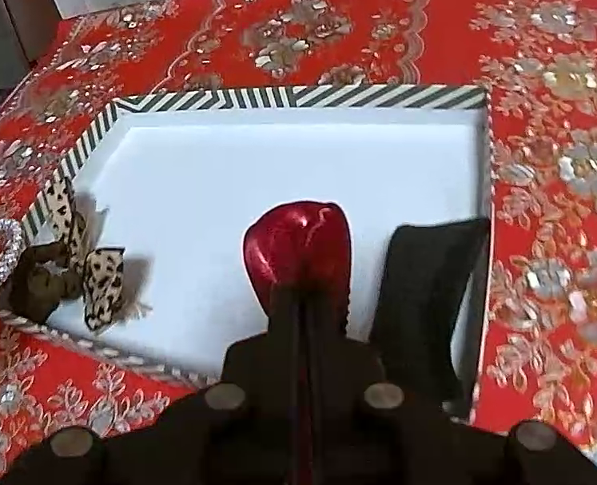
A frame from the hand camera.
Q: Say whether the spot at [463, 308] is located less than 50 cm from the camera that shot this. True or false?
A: True
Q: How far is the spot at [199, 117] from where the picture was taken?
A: Measured from the camera, the spot at [199, 117] is 40.9 cm away.
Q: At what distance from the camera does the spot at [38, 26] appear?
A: In camera coordinates, the spot at [38, 26] has a depth of 120.8 cm.
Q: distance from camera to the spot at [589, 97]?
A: The estimated depth of the spot at [589, 97] from the camera is 32.7 cm.
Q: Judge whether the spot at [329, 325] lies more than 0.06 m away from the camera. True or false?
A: True
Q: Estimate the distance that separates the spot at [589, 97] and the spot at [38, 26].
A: Going straight from the spot at [589, 97] to the spot at [38, 26] covers 143.8 cm.
